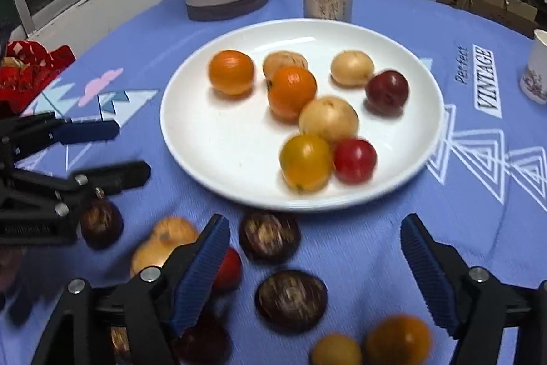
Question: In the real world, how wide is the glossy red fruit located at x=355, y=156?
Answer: Maybe 0.029 m.

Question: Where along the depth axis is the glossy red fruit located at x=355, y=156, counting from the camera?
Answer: It's 0.188 m away.

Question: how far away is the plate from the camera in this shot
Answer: Estimated at 0.230 m.

